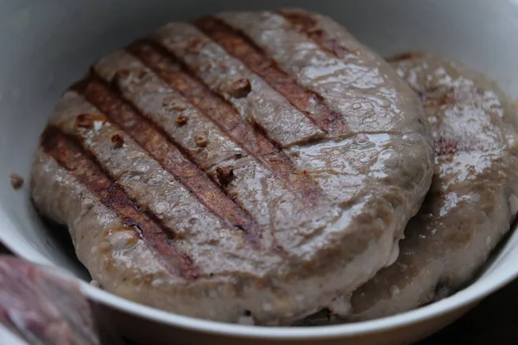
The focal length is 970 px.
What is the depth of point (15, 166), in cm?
26.9
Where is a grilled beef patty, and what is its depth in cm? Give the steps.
Location: (236, 168)
Edge pixels: (32, 182), (432, 154)
Size in the image = sqrt((432 - 32)^2 + (182 - 154)^2) = 401 px
Physical size ≈ 10.0 cm
Depth = focal length * physical size / size in the image = 970 * 10.0 / 401 = 24.2 cm
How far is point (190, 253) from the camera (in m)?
0.225
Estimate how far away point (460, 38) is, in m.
0.302
